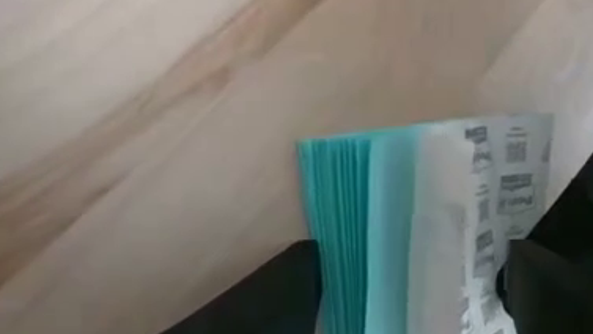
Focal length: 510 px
### i need the depth for pixel 184,204
[centimeters] Tell me briefly.
The depth is 9.0 cm.

### i need the depth for pixel 175,221
[centimeters] Tell me briefly.
The depth is 8.9 cm.

### i need the depth for pixel 263,172
[centimeters] Tell me briefly.
The depth is 9.8 cm.

### i need the depth for pixel 354,90
[centimeters] Tell me briefly.
The depth is 10.9 cm.

### i need the depth for pixel 162,326
[centimeters] Tell me briefly.
The depth is 8.9 cm.

### i need the depth for pixel 241,274
[centimeters] Tell me briefly.
The depth is 9.6 cm.

### What distance is there between pixel 354,90 and pixel 162,326 in centimeters? Tell me briefly.
Close to 5.9 cm.

### From this vantage point, how far off is pixel 571,21 in centimeters? Tell me briefly.
Looks like 15.8 cm.

